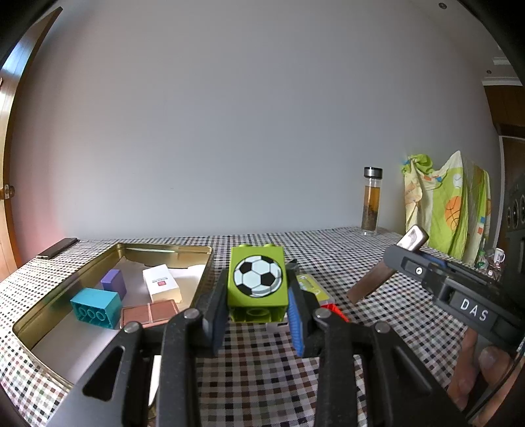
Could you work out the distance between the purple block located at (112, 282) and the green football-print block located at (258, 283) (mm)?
about 221 mm
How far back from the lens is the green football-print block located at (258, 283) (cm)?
about 10.0 cm
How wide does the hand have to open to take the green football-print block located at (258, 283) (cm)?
about 3.1 cm
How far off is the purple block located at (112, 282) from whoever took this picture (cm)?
about 20.4 cm
